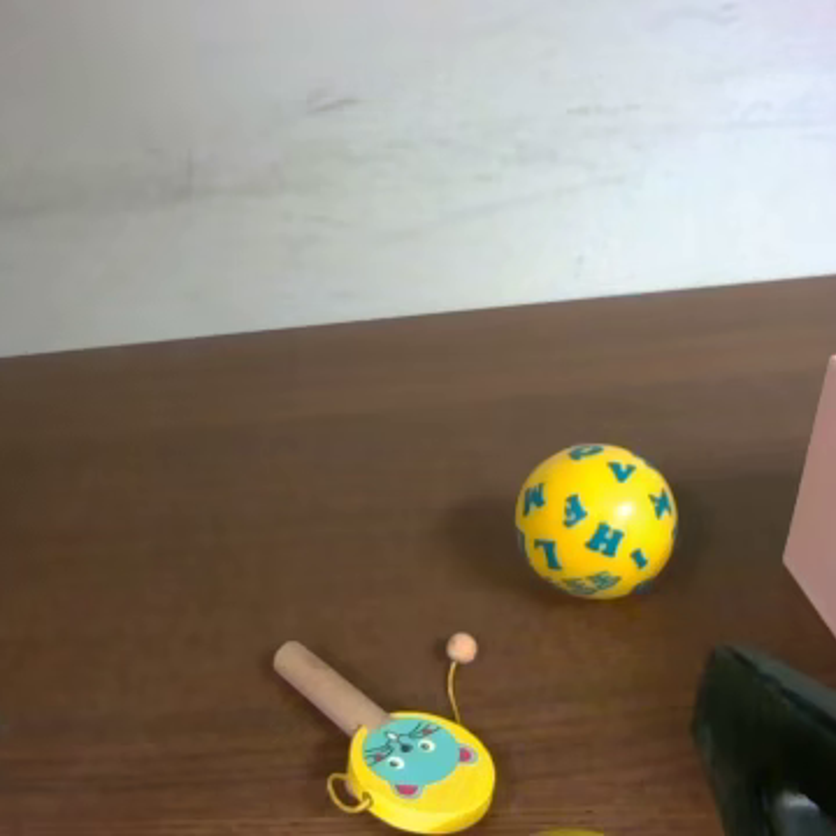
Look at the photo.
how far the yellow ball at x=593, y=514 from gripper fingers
24 cm
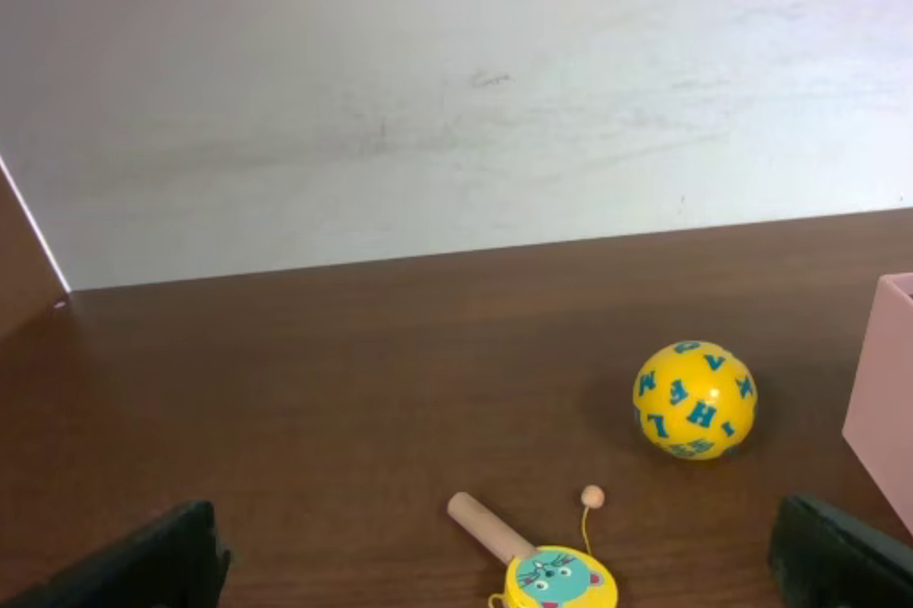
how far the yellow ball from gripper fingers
24 cm
